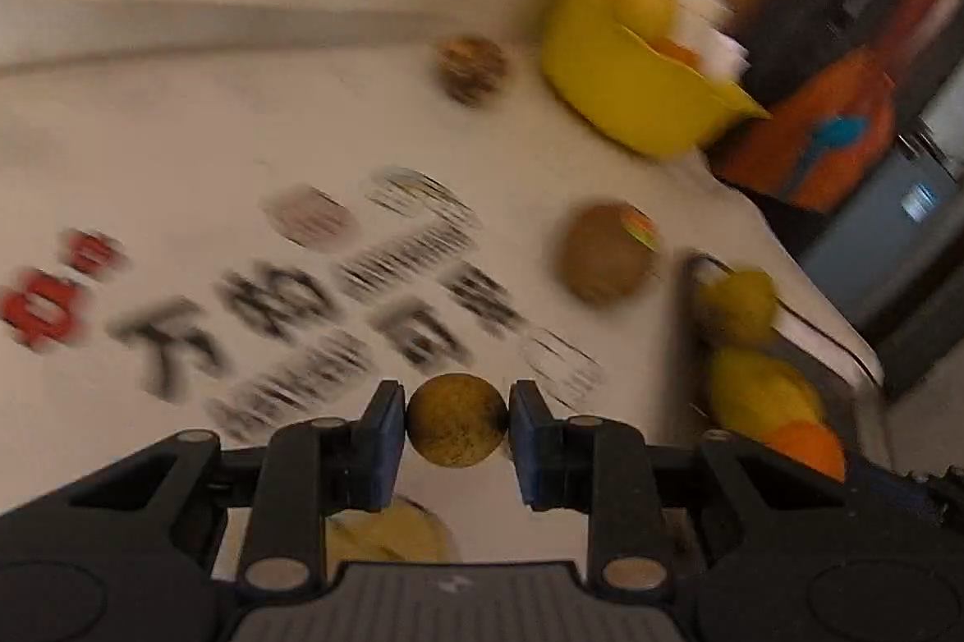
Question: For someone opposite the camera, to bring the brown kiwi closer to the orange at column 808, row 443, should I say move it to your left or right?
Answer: Left

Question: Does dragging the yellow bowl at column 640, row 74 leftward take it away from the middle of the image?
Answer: No

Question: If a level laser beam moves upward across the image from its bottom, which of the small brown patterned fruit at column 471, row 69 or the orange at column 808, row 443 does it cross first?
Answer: The orange

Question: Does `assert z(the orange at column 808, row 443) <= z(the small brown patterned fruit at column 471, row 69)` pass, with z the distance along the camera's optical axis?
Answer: Yes

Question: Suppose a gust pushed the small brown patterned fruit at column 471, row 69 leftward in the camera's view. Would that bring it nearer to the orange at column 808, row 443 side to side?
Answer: No

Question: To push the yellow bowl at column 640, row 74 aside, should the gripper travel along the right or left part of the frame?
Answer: Right

